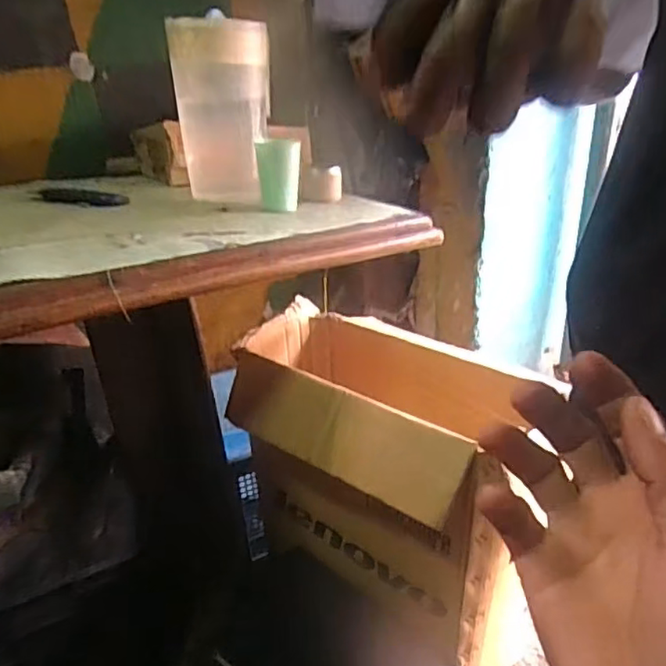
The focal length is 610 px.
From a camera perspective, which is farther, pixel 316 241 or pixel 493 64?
pixel 316 241

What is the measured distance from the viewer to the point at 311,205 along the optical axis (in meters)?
0.993

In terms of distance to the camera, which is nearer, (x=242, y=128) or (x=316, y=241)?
(x=316, y=241)

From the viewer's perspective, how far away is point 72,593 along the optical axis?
91.8 cm

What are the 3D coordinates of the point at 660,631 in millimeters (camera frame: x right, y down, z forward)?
(117, 107, 195)

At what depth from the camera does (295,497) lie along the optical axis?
40.34 inches

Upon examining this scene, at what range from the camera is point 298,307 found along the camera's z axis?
3.588 feet

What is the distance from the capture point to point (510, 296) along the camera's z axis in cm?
128.6

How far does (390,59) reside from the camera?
239 mm

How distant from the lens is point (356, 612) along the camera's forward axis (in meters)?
0.883

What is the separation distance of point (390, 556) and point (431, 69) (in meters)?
0.776

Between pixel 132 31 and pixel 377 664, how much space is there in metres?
1.114

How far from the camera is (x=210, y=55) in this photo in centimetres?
91.1

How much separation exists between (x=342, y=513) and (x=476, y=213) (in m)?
0.680

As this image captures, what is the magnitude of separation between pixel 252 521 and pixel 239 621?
199mm

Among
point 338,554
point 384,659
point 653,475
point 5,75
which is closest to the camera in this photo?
point 653,475

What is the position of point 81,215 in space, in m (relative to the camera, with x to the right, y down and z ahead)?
(-0.329, -0.140, 0.880)

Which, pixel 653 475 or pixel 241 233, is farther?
pixel 241 233

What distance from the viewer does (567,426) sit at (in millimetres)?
271

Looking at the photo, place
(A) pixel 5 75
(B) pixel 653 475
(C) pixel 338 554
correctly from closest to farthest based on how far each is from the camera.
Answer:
(B) pixel 653 475 → (C) pixel 338 554 → (A) pixel 5 75

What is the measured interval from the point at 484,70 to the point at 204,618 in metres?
1.025

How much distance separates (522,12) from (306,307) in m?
0.891

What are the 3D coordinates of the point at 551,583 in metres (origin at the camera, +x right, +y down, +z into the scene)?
(0.097, 0.111, 0.246)
